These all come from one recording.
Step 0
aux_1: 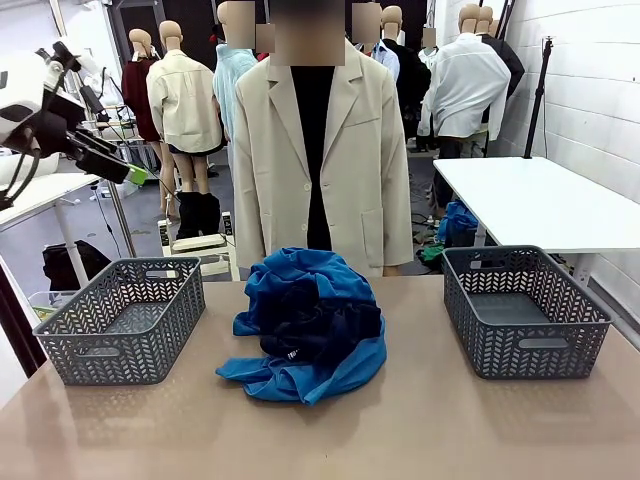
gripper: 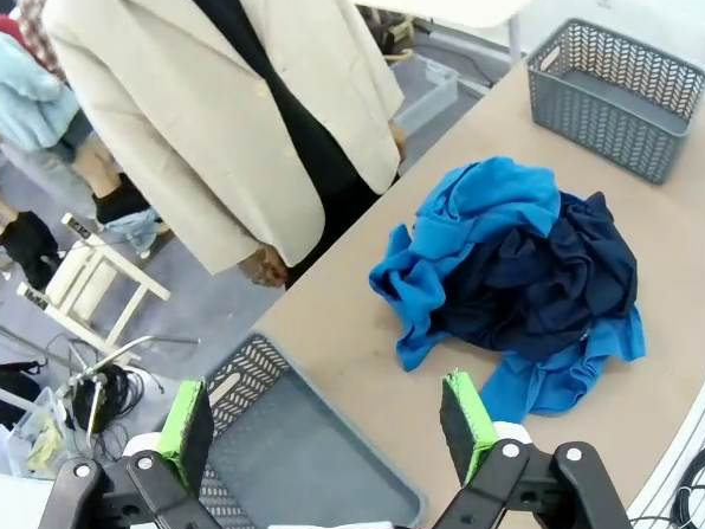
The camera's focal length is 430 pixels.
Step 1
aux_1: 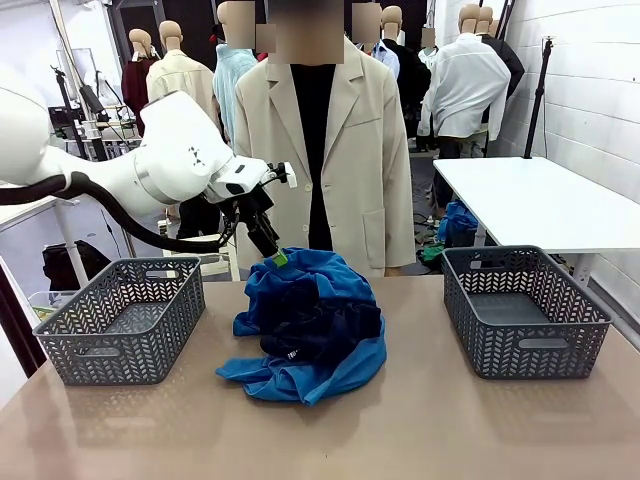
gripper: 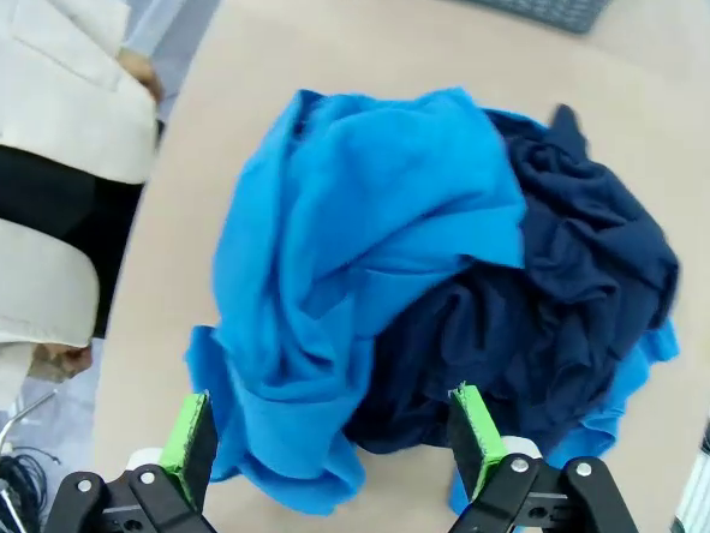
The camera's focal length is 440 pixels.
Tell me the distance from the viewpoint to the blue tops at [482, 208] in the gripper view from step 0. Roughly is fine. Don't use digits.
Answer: four hundred ninety-two millimetres
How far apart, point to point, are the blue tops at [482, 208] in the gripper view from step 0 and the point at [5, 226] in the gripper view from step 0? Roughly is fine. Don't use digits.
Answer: two thousand seven hundred sixty-eight millimetres
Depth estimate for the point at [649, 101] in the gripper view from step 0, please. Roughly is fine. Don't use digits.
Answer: six hundred fifty-six millimetres
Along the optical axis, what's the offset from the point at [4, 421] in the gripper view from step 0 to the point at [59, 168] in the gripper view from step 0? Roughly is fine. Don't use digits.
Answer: three hundred seventy-four millimetres
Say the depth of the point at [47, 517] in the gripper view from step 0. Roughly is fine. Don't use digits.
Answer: sixty-six millimetres
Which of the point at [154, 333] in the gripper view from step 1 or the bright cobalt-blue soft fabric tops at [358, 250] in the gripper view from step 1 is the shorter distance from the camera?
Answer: the bright cobalt-blue soft fabric tops at [358, 250] in the gripper view from step 1
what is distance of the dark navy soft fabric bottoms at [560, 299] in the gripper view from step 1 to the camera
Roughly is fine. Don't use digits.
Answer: two hundred twenty-one millimetres
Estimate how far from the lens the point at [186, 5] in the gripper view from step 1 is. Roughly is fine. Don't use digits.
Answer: one thousand three hundred eighty-five millimetres
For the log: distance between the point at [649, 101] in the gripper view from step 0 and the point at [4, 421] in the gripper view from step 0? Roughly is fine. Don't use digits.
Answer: two thousand eight hundred sixty millimetres
